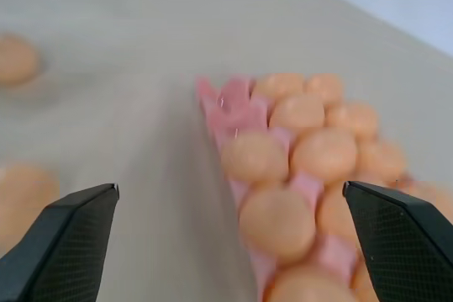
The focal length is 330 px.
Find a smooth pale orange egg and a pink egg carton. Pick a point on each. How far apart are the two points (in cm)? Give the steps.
Smooth pale orange egg: at (300, 113), depth ≈ 24.9 cm
Pink egg carton: at (231, 112), depth ≈ 26.6 cm
Difference across the image ≈ 5.1 cm
Depth difference = 26.6 − 24.9 = 1.7 cm
Distance = √(difference across the image² + depth difference²) = √(5.1² + 1.7²) = 5.4 cm
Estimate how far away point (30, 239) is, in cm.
6.4
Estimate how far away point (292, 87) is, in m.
0.273
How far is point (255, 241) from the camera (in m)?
0.173
